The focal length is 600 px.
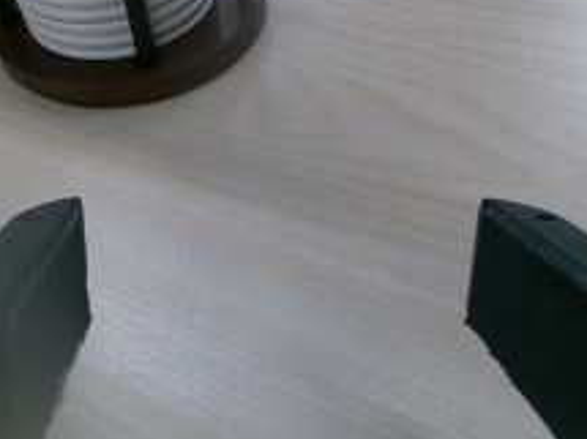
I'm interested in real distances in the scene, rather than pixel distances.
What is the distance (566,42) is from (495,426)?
140mm

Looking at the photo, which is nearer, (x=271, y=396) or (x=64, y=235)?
(x=64, y=235)

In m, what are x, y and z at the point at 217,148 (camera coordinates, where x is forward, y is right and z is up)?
(0.187, -0.025, 0.023)

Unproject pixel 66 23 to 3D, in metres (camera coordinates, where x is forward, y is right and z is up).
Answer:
(0.183, -0.074, 0.064)

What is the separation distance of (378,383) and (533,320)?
2.54 inches

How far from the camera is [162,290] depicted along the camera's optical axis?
158 mm

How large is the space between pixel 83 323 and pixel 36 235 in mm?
20

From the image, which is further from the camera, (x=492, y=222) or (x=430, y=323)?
(x=430, y=323)

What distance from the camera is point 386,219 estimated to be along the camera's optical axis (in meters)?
0.17

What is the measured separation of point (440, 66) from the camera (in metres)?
0.21

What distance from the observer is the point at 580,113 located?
194mm

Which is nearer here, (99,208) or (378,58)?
(99,208)

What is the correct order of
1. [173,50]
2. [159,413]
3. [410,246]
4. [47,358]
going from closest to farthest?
[47,358] → [159,413] → [410,246] → [173,50]

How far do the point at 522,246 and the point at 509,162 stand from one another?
0.339ft

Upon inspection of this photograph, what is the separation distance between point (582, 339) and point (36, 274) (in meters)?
0.07

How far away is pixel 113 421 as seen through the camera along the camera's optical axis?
0.14 meters

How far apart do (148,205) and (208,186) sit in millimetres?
19

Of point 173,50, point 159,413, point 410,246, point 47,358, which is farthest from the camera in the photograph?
point 173,50

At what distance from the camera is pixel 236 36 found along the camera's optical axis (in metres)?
0.20

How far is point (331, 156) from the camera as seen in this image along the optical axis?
184 mm

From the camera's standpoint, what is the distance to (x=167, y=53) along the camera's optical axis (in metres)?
0.20

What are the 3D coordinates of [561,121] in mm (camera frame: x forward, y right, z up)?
(192, 82, 31)

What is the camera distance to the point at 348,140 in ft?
0.62
